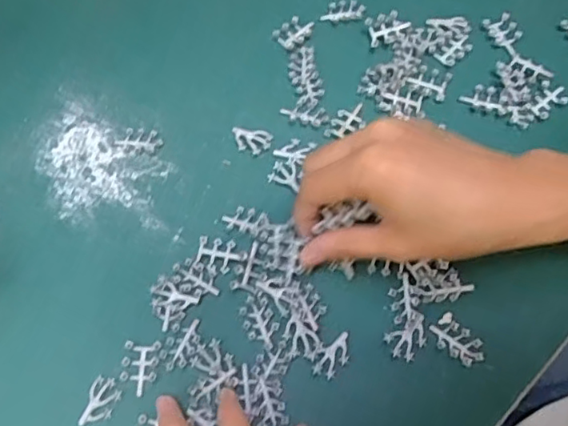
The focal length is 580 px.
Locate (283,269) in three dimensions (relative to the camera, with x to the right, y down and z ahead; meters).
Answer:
(0.000, 0.031, 0.322)

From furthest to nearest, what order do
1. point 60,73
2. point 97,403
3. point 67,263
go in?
point 60,73, point 67,263, point 97,403

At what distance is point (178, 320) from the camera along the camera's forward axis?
31.3cm

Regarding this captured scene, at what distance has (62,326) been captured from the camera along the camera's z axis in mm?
319

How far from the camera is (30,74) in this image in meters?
0.384

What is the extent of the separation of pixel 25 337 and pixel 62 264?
4.5 cm

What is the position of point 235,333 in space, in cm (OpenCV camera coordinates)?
(-2.6, 6.5, 31.0)

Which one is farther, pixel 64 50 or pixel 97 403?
pixel 64 50

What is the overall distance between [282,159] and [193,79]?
0.278 ft

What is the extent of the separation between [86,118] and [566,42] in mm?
311

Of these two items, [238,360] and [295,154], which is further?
[295,154]

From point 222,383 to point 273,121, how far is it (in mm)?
161

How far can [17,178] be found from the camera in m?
0.352

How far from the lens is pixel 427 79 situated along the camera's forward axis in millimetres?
373

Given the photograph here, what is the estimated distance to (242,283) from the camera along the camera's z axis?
32.1 centimetres

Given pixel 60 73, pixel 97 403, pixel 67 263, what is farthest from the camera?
pixel 60 73

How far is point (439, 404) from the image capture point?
0.297 m

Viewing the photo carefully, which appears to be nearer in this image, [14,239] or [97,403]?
[97,403]

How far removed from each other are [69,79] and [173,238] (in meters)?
0.133

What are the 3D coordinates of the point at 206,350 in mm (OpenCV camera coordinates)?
(-41, 73, 304)

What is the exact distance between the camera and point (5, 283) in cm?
32.7

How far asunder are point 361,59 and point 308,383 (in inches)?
8.17

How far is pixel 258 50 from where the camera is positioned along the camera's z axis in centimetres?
38.7
